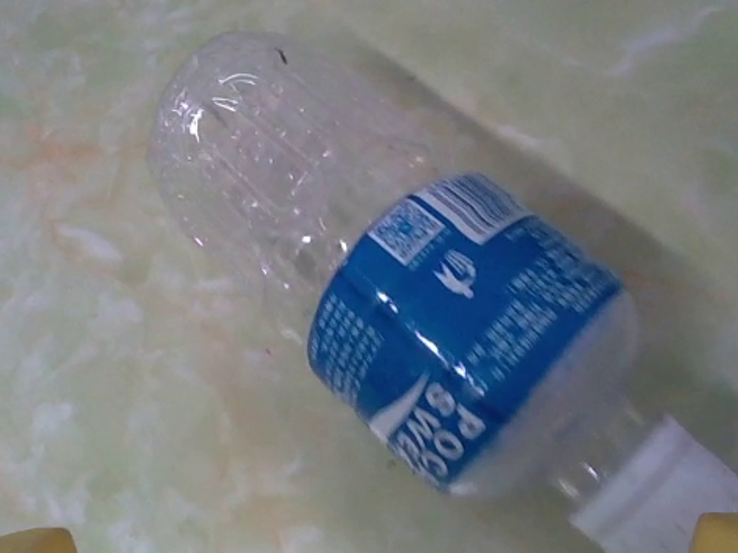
Q: The point at (54, 337) — depth?
A: Somewhere near 8 inches.
Q: Work out how far the white cap at pixel (657, 505) is from the camera's viewpoint.
A: Around 4 inches.
Q: distance from camera to the point at (21, 193)?
A: Depth: 9 inches.
Q: What is the distance between the camera and the point at (295, 290)?
A: Somewhere near 5 inches.
